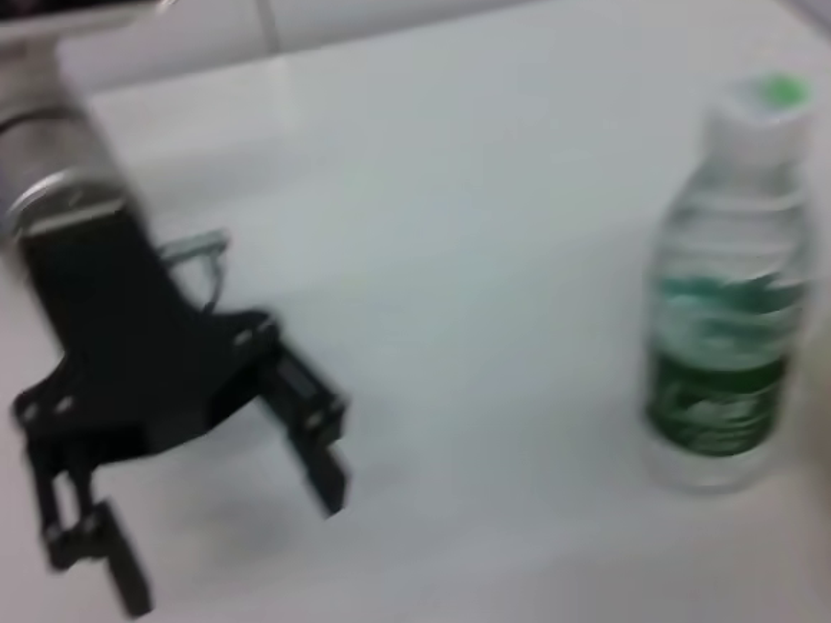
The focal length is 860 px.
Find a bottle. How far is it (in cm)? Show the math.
Pixel: (731, 271)
Edge pixels: (653, 264), (806, 296)
Size in pixels = √((806 − 653)² + (296 − 264)²) = 156 px
Actual size ≈ 5.4 cm
Depth = focal length × actual size / size in pixels = 860 × 5.4 / 156 = 29.8 cm
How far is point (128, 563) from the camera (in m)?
0.262
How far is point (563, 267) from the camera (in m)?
0.492
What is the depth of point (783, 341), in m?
0.317
